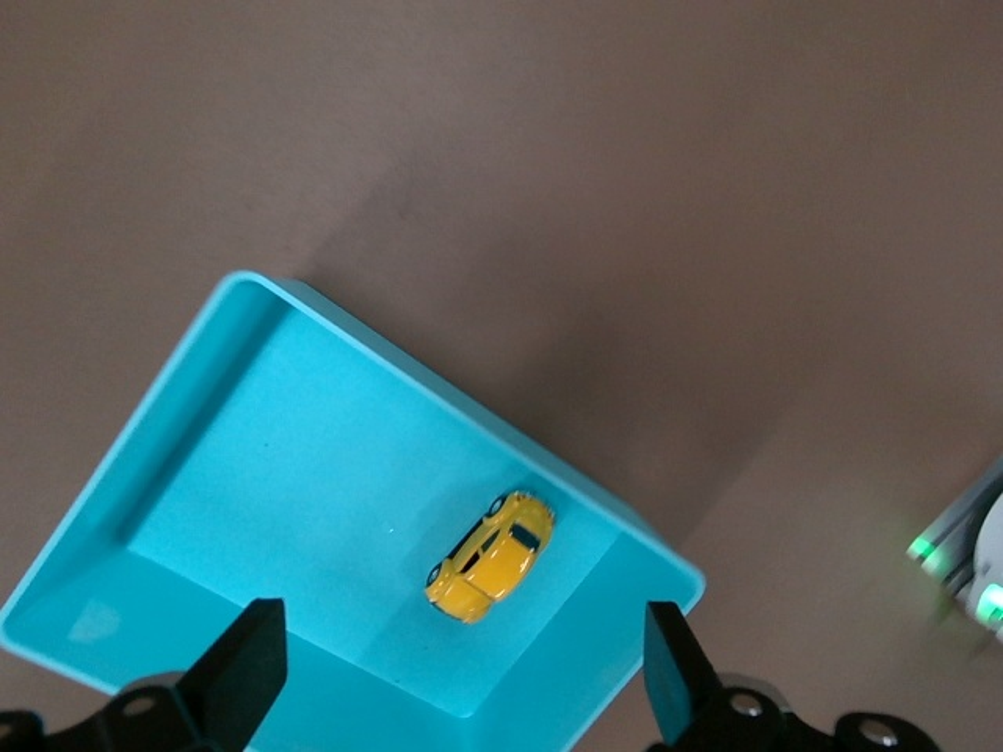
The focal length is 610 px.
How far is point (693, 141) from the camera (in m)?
0.399
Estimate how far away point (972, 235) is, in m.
0.441
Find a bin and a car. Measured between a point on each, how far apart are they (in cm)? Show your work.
Bin: pixel (312, 339), depth ≈ 39.6 cm
Car: pixel (491, 558), depth ≈ 40.9 cm
Difference in the image plane ≈ 18.7 cm
Depth difference = 40.9 − 39.6 = 1.3 cm
Distance = √(difference in the image plane² + depth difference²) = √(18.7² + 1.3²) = 18.7 cm
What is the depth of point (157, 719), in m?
0.099
